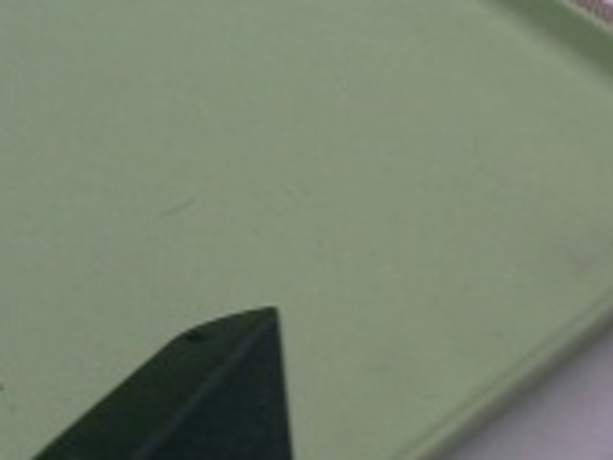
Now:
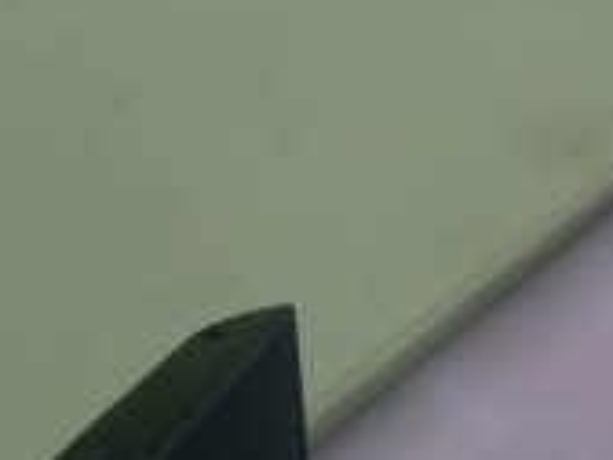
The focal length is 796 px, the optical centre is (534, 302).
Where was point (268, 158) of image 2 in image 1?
[308, 267]
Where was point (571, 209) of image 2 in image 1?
[578, 327]
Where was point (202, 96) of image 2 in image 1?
[250, 208]
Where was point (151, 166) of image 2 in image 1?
[203, 270]
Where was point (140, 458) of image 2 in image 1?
on the gripper
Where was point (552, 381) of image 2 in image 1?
out of view
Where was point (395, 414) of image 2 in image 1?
out of view
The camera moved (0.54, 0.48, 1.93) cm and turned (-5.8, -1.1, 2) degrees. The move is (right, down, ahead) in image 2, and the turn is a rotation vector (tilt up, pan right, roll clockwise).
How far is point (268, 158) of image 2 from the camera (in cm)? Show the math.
Match in image 1: (308, 267)
Lens distortion: small
With the camera's turn undone = (308, 267) rotated by (5.8, 1.1, -2) degrees = (320, 194)
Disparity in x = 320 − 268 = 52 px
Pixels from centre = 320 − 534 = -214 px
Depth = (focal length × move right − pixels from centre × move ahead) / disparity = (796 × 0.54 − (-214) × 1.93) / 52 = (429.84 − (-413.02)) / 52 = 842.86 / 52 = 16.2 cm
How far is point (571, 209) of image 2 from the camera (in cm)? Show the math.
Match in image 1: (578, 327)
Lens distortion: small
With the camera's turn undone = (578, 327) rotated by (5.8, 1.1, -2) degrees = (593, 244)
Disparity in y = 244 − 209 = 35 px
Pixels from centre = 244 − 302 = -58 px
Depth = (focal length × move down − pixels from centre × move ahead) / disparity = (796 × 0.48 − (-58) × 1.93) / 35 = (382.08 − (-111.94)) / 35 = 494.02 / 35 = 14.1 cm
